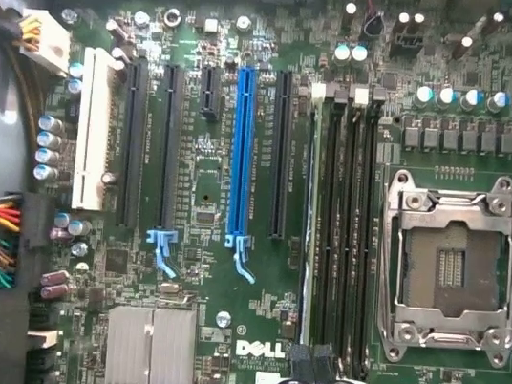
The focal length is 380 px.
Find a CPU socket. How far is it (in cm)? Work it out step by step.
Location: (451, 245)
Endpoints: (451, 348), (459, 191)
Apparent size = √((459 - 451)² + (348 - 191)²) = 157 px
Real size ≈ 8.4 cm
Distance = focal length × real size / apparent size = 380 × 8.4 / 157 = 20.3 cm
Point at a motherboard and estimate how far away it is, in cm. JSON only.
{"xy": [273, 176], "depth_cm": 20.4}
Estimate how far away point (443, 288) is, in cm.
20.1
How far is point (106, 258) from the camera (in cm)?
20.7
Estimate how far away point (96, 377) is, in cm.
20.5
